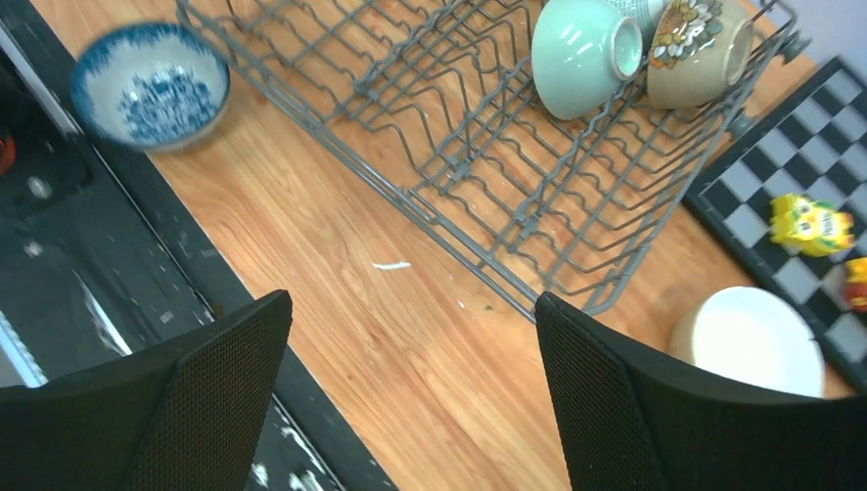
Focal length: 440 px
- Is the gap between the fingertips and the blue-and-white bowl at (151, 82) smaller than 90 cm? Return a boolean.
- True
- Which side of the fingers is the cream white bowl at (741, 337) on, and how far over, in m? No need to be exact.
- Right by 0.29 m
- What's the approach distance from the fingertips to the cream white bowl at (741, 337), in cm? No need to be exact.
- 11 cm
